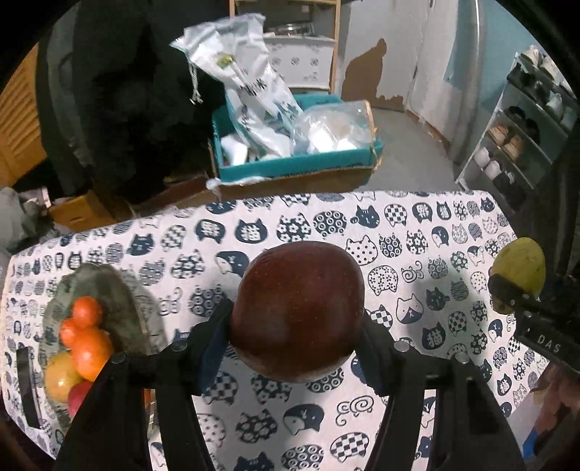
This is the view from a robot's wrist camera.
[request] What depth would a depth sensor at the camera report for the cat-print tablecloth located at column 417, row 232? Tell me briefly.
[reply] Estimated at 11.3 inches.
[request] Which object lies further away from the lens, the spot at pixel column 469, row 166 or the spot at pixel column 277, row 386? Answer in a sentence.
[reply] I think the spot at pixel column 469, row 166.
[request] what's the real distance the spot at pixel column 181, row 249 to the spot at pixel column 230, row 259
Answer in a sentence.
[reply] I'd say 2.4 inches.
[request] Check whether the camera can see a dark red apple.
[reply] yes
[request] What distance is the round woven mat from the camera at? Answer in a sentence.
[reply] This image doesn't seem to have a round woven mat in it.
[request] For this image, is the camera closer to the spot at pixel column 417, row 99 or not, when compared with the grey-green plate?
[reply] no
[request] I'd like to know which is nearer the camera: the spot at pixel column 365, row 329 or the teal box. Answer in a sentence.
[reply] The spot at pixel column 365, row 329 is closest.
